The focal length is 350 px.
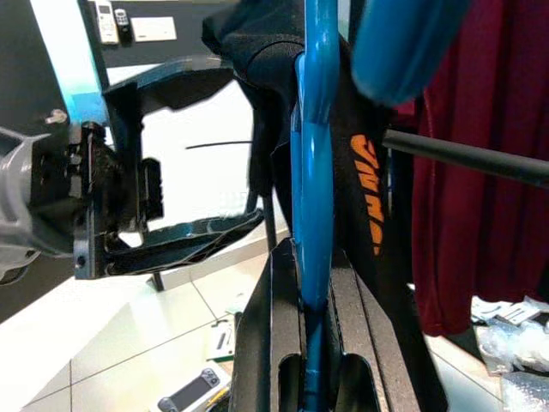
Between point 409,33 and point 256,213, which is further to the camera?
point 256,213

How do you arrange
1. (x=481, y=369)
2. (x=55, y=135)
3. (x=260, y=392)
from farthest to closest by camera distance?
(x=481, y=369) → (x=55, y=135) → (x=260, y=392)

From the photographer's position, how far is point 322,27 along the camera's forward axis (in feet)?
0.242

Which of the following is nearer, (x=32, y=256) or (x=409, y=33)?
(x=409, y=33)

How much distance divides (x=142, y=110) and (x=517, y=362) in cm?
119.7

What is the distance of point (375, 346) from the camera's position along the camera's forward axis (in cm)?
6.7

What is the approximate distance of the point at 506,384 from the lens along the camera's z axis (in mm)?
920

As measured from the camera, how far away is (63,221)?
170 millimetres

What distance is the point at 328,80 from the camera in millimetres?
75

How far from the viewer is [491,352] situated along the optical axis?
38.77 inches

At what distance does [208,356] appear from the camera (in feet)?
3.508

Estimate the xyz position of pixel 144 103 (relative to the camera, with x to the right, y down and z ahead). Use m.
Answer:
(-0.068, -0.050, 0.182)

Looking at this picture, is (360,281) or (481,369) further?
(481,369)

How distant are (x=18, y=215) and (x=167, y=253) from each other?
0.071 metres

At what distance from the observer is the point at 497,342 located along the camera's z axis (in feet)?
3.300

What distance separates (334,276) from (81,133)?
141mm

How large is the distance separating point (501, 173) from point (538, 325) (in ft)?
3.460

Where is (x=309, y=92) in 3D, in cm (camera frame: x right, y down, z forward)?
(0.7, -2.3, 7.5)

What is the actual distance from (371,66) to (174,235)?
12.6 cm

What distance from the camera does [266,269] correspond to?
8.7cm

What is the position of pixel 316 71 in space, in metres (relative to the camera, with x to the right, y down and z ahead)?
(0.009, -0.027, 0.074)

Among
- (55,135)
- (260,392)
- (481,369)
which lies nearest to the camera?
(260,392)
